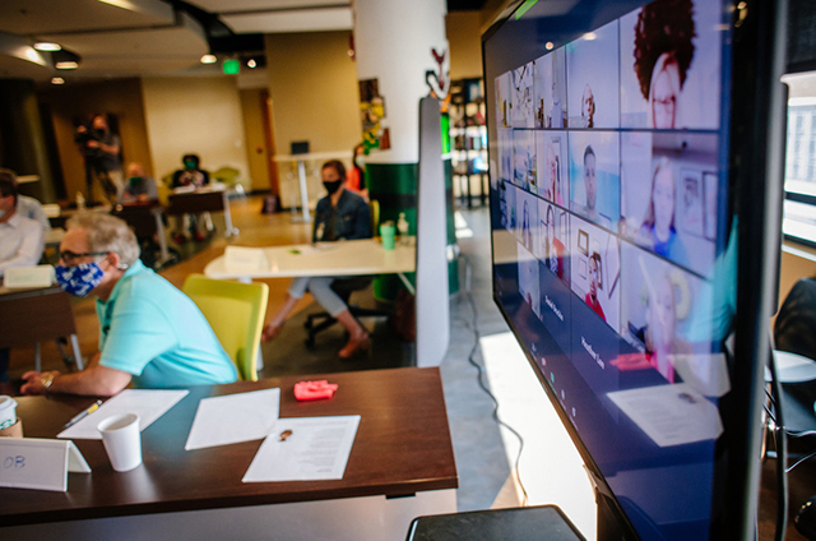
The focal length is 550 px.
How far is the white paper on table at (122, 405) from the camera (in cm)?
157.3
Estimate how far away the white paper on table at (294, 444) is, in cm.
132.6
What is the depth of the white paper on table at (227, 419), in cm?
149.0
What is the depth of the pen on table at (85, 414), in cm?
155.7
